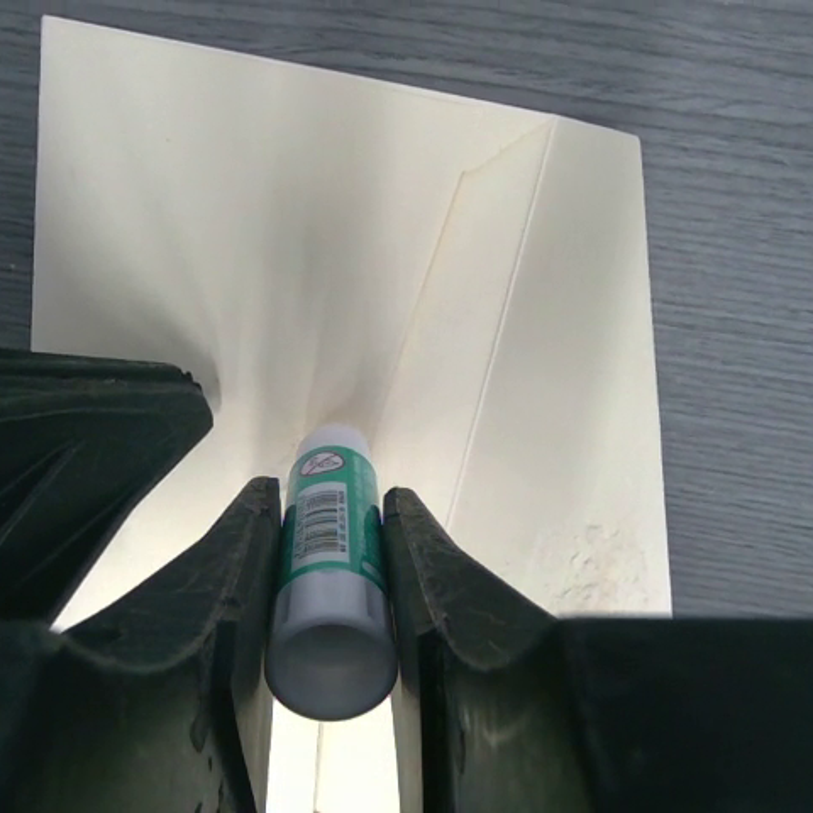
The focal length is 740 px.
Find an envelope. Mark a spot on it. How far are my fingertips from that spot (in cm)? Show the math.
Where the fingertips would meet: pixel (333, 505), depth ≈ 14.9 cm
Envelope: pixel (234, 221), depth ≈ 16.4 cm
Ahead = object depth - fingertip depth = 16.4 - 14.9 = 1.5 cm
Right of the fingertips ≈ -2.3 cm
Down from the fingertips ≈ -6.2 cm
Straight-line distance = sqrt(ahead^2 + right^2 + down^2) = sqrt(1.5^2 + (-2.3)^2 + (-6.2)^2) = 6.8 cm
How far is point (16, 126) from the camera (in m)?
0.161
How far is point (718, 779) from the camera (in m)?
0.030
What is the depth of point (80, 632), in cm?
7.5
